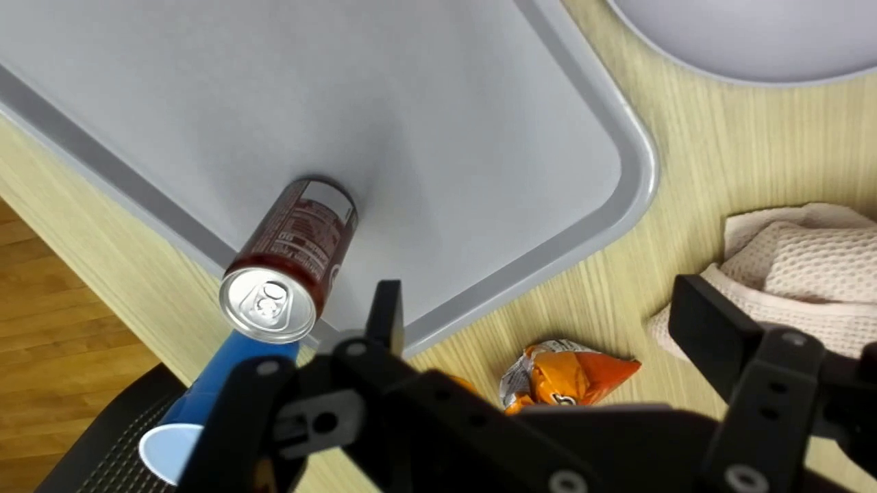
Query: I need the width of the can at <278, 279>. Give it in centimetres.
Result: 5.4 cm
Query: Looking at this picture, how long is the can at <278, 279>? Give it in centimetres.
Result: 11.1 cm
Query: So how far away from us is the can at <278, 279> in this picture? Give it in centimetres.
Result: 26.1 cm
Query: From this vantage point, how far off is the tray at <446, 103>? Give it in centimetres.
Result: 30.8 cm
